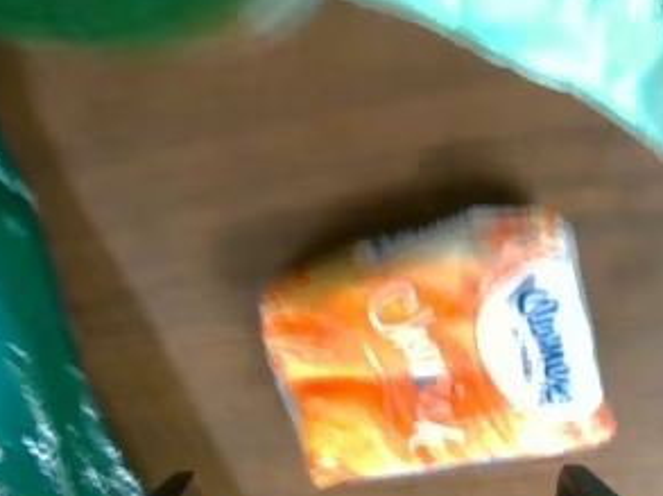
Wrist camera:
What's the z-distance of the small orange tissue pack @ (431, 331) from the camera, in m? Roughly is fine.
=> 0.17 meters
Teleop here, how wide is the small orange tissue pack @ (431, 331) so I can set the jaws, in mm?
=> 74 millimeters
